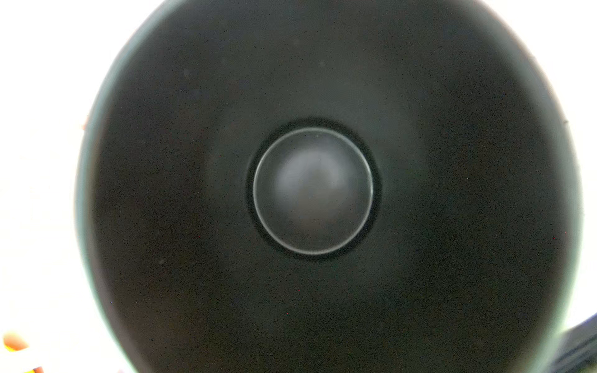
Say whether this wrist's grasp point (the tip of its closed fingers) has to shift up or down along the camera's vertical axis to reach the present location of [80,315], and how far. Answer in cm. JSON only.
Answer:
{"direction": "down", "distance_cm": 3.9}

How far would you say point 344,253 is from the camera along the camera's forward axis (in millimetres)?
122

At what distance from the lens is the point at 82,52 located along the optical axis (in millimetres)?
147

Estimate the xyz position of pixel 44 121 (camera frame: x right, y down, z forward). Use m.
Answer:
(-0.186, -0.054, 0.157)

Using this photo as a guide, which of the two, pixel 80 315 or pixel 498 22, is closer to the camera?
pixel 498 22

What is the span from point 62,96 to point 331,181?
203 millimetres

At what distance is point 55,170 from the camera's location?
0.16m

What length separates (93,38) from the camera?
14.5 cm

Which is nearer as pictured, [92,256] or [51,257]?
[92,256]

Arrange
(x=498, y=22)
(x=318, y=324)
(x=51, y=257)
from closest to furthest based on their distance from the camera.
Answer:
(x=498, y=22) < (x=318, y=324) < (x=51, y=257)

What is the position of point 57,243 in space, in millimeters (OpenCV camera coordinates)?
(-184, 34, 164)

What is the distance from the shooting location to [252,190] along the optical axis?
127mm

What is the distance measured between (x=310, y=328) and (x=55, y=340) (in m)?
0.23

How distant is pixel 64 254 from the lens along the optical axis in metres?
0.16

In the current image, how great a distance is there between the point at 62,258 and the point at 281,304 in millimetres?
191

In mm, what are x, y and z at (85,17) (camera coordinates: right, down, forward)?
(-142, -117, 144)

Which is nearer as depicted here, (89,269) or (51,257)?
(89,269)

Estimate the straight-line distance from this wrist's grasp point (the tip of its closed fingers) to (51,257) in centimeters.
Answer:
20.4

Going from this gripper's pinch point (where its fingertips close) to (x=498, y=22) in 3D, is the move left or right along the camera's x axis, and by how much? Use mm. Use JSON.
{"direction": "right", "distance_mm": 47}

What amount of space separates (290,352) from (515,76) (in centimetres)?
9.5

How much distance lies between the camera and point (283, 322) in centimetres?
8.4

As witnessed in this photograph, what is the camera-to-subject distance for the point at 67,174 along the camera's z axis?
0.16 meters

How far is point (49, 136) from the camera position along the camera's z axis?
15.7 cm

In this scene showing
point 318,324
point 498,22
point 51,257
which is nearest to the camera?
point 498,22

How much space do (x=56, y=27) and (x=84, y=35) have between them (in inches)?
0.94

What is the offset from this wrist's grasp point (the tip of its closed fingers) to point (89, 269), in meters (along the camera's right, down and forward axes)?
(-0.048, -0.034, -0.044)
